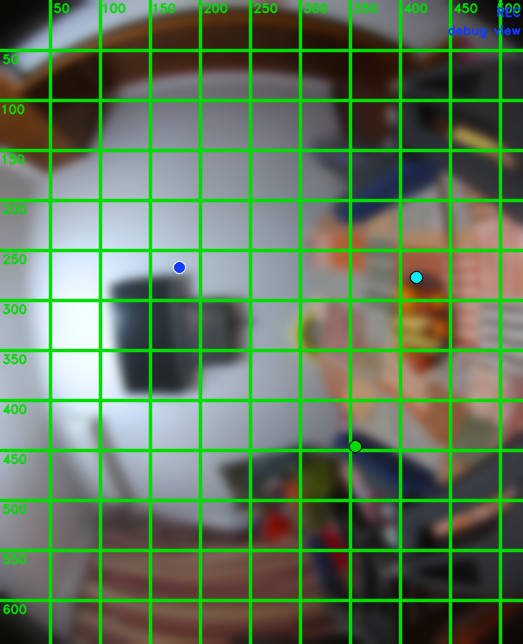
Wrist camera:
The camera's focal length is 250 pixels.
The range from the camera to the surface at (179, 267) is 145 centimeters.
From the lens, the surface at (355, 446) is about 12 centimeters away.
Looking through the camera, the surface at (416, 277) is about 44 centimeters away.
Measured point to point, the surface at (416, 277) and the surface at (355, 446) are 45 centimeters apart.
